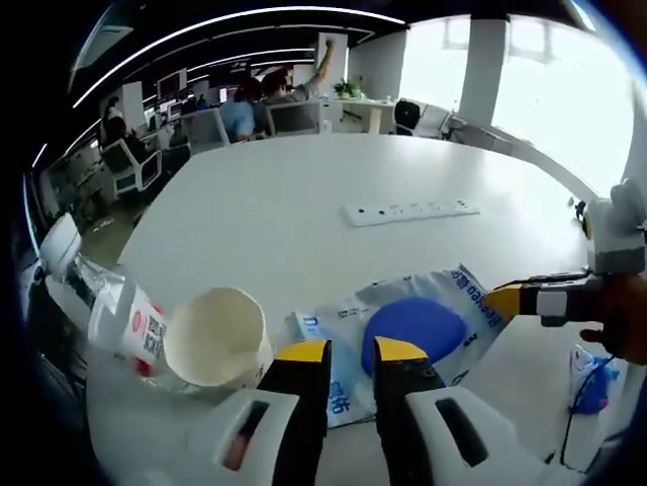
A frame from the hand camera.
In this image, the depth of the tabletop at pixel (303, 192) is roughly 389 millimetres.
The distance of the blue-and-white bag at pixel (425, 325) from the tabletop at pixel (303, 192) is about 310 millimetres.
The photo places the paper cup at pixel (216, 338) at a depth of 132 millimetres.
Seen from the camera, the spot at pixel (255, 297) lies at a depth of 218 millimetres.
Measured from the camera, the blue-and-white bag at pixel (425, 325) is 188 millimetres away.
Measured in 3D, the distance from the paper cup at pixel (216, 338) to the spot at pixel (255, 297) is 88 millimetres.
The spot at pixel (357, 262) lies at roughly 266 millimetres from the camera.
